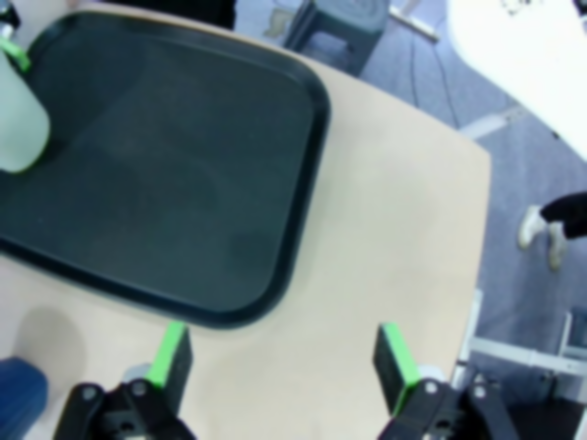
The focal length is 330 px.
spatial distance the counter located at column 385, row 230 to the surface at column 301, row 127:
132 mm.
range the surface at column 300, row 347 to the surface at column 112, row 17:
392 mm.
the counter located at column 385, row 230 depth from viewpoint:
328 mm.
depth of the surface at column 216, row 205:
283 mm.
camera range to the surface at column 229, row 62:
297 mm.
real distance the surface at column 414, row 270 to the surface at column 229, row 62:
285 mm.
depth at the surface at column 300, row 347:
295 mm.
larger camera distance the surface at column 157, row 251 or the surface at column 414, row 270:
The surface at column 414, row 270.
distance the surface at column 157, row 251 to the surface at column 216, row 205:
66 mm.
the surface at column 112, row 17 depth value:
262 mm.
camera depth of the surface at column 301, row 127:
310 mm.
